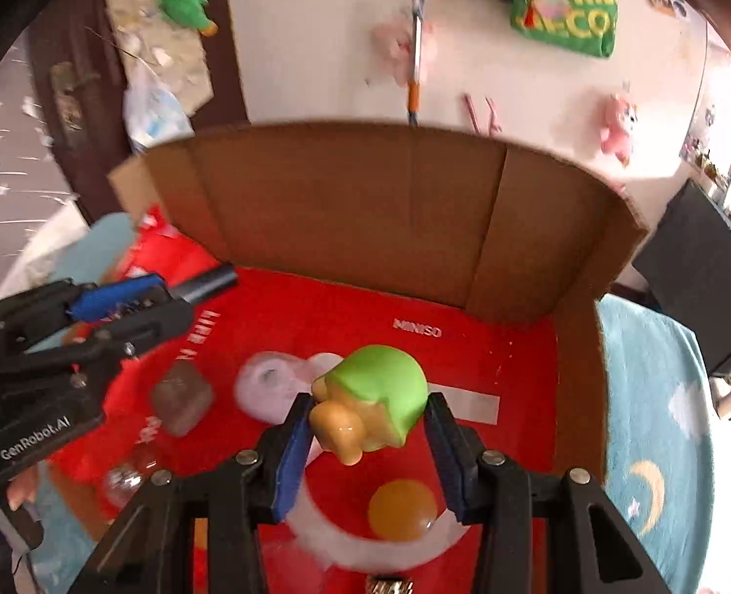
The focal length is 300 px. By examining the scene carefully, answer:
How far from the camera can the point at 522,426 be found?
6.46 inches

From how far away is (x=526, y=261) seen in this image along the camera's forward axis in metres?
0.168

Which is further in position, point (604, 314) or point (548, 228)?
point (604, 314)

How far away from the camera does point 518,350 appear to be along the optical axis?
0.201 meters

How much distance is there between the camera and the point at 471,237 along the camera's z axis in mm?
172

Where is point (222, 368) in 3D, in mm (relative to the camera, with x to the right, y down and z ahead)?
(-108, 52, 204)

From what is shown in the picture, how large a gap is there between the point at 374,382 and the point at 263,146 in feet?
0.507

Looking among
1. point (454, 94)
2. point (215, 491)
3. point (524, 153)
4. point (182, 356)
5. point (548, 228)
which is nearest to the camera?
point (215, 491)

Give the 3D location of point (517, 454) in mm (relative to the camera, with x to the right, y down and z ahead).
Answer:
(97, 97, 153)

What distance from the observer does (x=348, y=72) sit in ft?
2.805

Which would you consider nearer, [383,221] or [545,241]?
[545,241]

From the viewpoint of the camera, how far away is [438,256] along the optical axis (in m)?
0.193

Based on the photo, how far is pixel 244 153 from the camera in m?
0.171

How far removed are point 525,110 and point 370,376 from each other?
3.548 feet

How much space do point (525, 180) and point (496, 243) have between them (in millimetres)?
46

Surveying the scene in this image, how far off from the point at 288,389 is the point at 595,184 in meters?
0.205

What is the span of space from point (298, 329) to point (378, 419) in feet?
0.466

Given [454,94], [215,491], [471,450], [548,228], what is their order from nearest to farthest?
[215,491], [471,450], [548,228], [454,94]

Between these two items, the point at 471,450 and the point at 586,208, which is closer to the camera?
the point at 471,450

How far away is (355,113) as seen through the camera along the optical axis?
984 mm

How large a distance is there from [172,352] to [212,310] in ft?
0.169

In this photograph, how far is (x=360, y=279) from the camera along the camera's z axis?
236 mm

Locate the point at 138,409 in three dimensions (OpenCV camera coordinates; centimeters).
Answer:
(-18.5, 8.6, 18.0)
